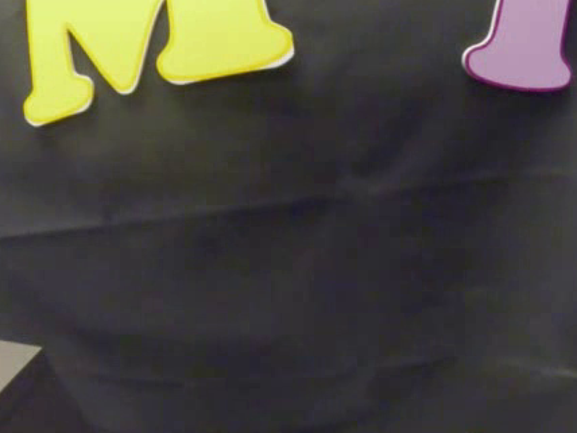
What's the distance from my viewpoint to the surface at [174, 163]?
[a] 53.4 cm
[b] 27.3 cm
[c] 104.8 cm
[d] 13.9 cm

a

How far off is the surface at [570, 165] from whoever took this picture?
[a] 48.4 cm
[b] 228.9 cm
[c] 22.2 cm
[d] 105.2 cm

a

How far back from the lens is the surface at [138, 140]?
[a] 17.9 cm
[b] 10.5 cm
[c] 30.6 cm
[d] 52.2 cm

d

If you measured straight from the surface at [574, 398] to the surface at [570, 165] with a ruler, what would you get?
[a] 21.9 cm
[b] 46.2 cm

b

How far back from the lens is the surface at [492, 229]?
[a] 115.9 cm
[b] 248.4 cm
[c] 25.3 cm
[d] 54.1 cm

d

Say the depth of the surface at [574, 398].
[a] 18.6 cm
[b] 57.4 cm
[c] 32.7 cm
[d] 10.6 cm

b

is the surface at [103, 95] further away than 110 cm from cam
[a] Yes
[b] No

b

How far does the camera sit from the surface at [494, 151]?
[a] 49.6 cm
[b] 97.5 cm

a

